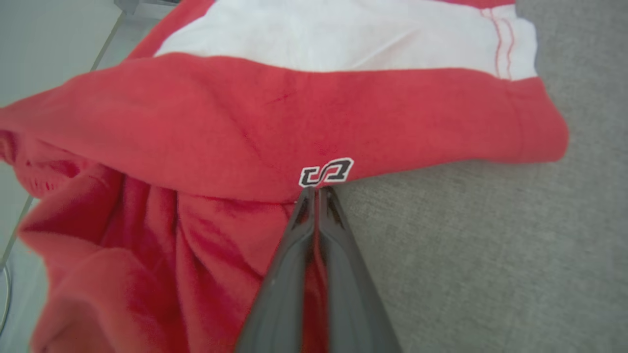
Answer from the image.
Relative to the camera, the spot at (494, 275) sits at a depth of 0.082 meters.
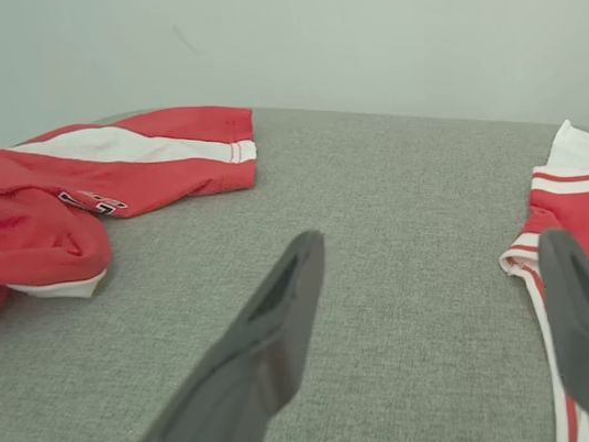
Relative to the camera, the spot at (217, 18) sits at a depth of 0.620 meters.
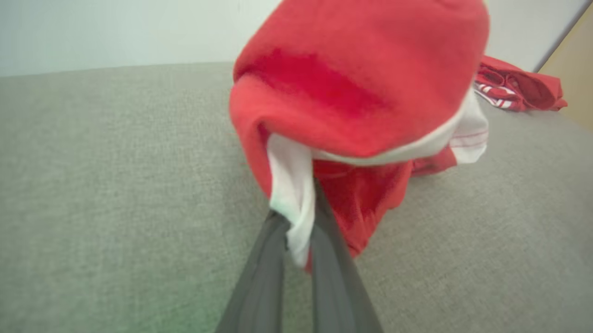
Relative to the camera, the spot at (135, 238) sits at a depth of 0.101 meters.
